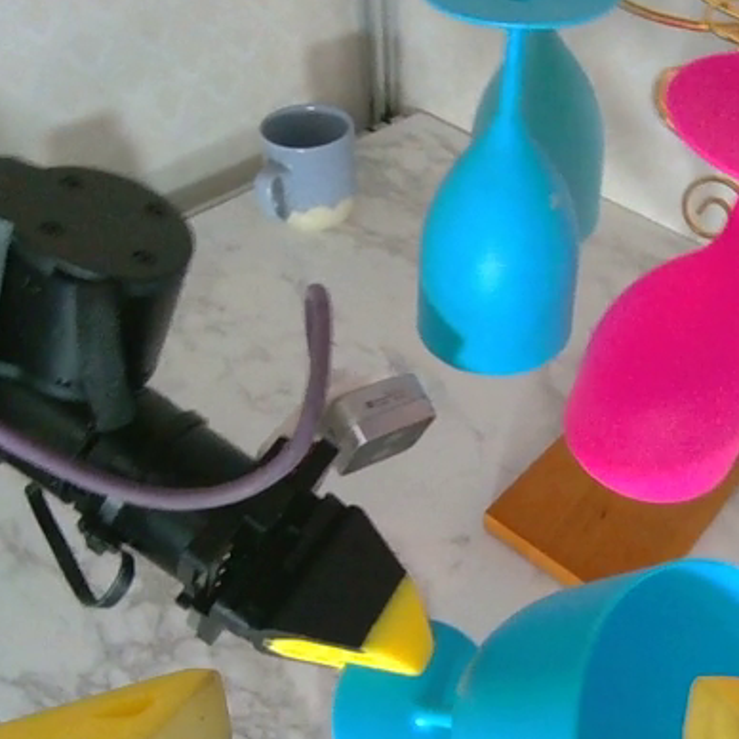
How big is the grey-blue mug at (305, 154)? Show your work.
Physical size ≈ 12.0 cm
Opposite edges: (305, 105), (305, 229)
Apparent size = 229 - 105 = 124 px
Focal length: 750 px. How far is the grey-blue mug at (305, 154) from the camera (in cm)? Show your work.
Distance = focal length × physical size / apparent size = 750 × 12.0 / 124 = 72.6 cm
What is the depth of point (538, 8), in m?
0.262
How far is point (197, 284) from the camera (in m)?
0.693
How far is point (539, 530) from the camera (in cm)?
49.9
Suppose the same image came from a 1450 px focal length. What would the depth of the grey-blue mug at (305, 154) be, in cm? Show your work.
Distance = focal length × physical size / apparent size = 1450 × 12.0 / 124 = 140.3 cm
